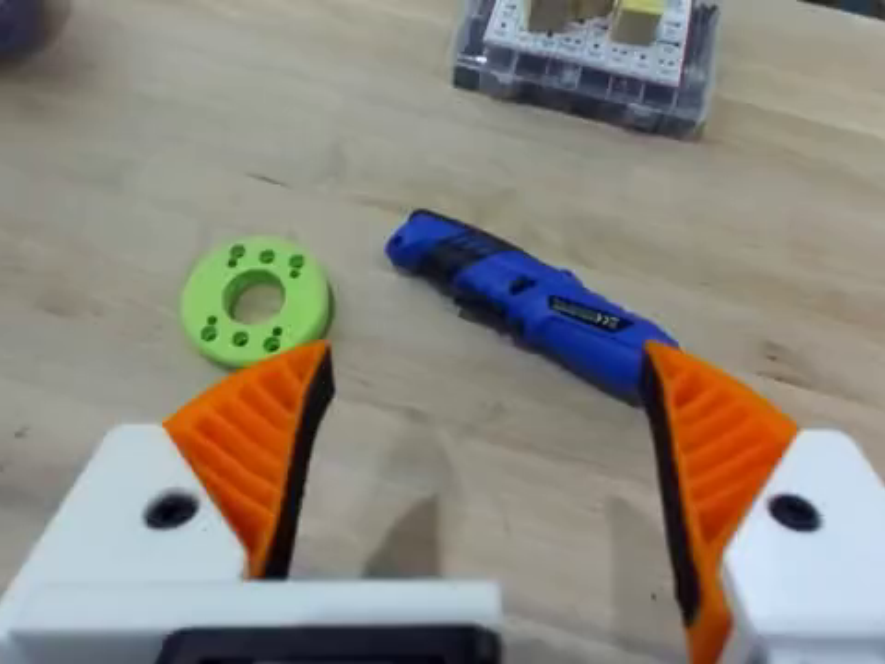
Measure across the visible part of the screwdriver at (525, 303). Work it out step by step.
Actual size ≈ 5.0 cm
Endpoints: (508, 333), (548, 264)
Size in the image = √((548 − 508)² + (333 − 264)²) = 80 px
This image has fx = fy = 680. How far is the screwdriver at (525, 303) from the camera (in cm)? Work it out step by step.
Distance from the camera = focal length × actual size ÷ size in the image = 680 × 5.0 ÷ 80 = 42.5 cm
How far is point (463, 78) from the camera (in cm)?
49.7
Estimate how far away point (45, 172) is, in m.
0.474
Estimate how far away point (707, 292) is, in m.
0.474
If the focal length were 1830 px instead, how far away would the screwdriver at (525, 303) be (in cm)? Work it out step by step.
Distance from the camera = focal length × actual size ÷ size in the image = 1830 × 5.0 ÷ 80 = 114.4 cm
